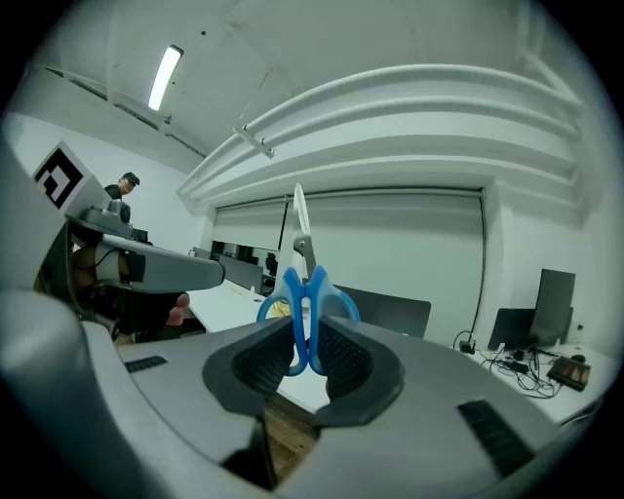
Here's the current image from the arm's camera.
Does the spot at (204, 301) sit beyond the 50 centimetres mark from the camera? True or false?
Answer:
true
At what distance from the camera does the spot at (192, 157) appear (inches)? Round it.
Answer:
It's 104 inches away.
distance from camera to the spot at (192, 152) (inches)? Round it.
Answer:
I'd say 103 inches.
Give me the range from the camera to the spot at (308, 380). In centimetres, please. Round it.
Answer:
Depth: 40 centimetres.
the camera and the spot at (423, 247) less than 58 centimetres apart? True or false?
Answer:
false
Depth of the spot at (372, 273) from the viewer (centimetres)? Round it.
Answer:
It's about 107 centimetres away.
